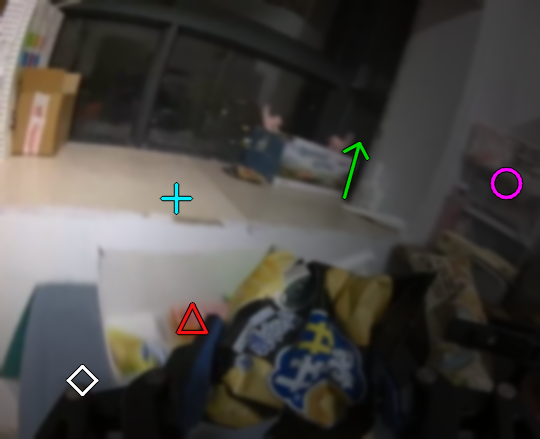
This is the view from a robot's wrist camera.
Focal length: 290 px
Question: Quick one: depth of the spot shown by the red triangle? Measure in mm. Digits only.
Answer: 325

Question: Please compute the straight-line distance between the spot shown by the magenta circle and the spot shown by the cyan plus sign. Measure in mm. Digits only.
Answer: 960

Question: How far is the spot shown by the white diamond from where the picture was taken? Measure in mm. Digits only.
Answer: 241

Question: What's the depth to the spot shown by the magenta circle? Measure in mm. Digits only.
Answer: 695

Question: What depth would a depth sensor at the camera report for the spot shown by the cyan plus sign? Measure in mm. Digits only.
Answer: 522

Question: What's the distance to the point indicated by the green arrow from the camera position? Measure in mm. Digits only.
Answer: 1057

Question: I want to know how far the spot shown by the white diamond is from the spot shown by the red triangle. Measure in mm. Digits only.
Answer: 164

